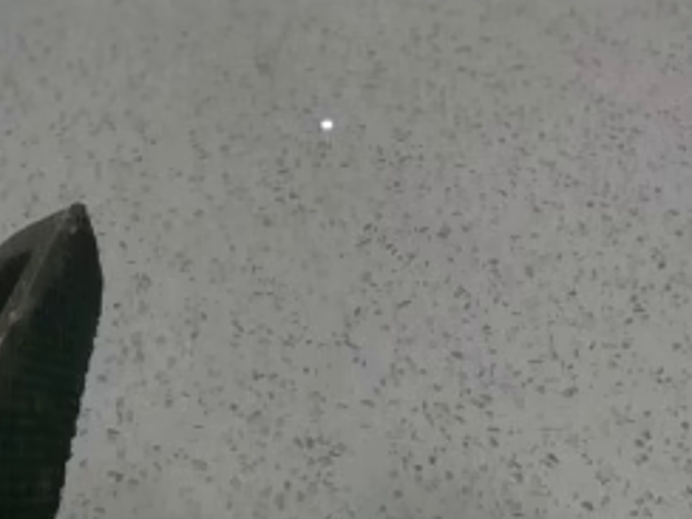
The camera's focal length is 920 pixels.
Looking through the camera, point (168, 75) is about 0.449 meters away.
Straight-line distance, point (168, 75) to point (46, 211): 0.103 meters.
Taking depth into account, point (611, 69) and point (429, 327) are 0.184 meters apart.
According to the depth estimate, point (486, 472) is 0.289 meters from the camera.
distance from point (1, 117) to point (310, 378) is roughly 0.215 meters
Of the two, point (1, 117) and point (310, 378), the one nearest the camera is point (310, 378).
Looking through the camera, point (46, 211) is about 0.382 meters away.
